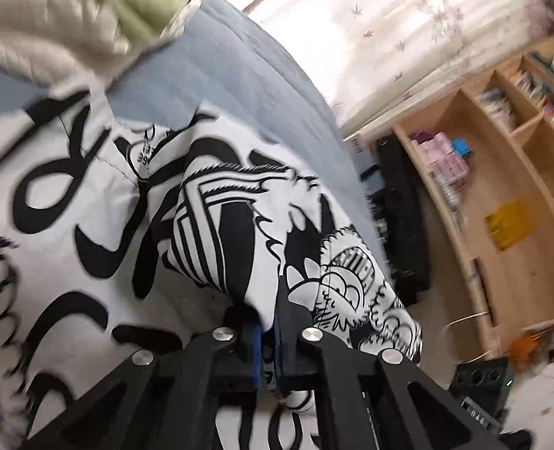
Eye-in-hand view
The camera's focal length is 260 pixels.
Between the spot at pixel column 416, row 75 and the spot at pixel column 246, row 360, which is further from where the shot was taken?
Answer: The spot at pixel column 416, row 75
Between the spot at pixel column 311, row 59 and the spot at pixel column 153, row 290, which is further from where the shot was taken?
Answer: The spot at pixel column 311, row 59
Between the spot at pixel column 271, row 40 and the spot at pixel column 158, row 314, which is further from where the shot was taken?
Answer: The spot at pixel column 271, row 40
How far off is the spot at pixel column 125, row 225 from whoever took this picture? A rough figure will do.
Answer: Approximately 13cm
